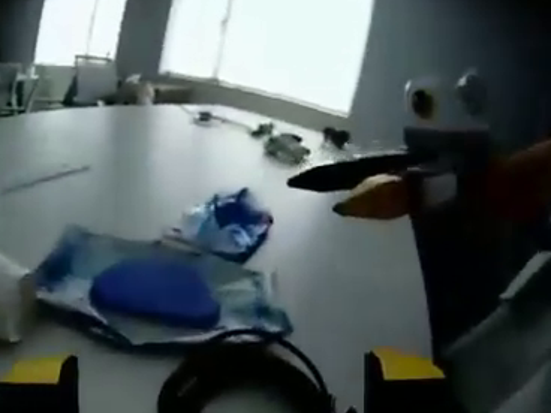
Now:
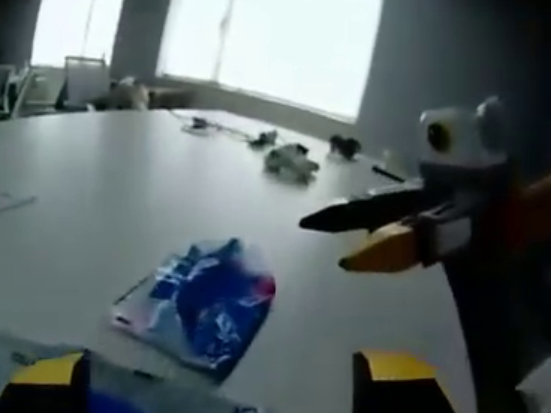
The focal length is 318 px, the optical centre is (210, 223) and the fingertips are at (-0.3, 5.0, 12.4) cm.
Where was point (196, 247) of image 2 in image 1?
[217, 197]
